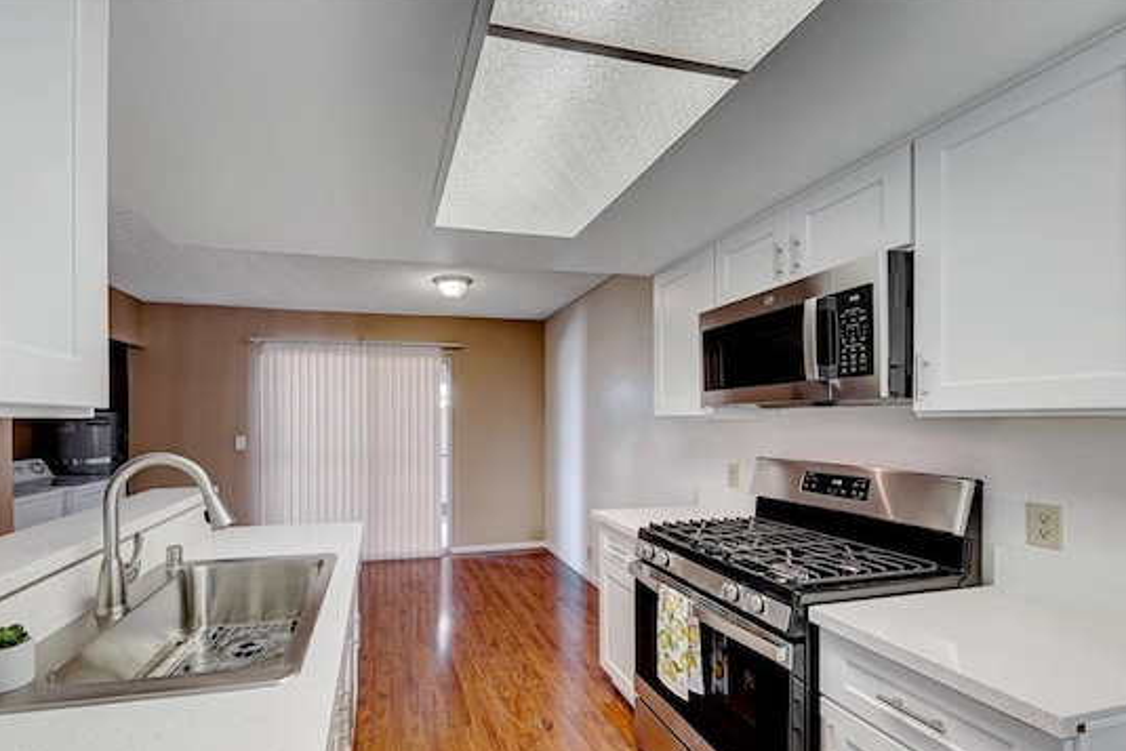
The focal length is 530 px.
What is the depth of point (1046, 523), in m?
1.365
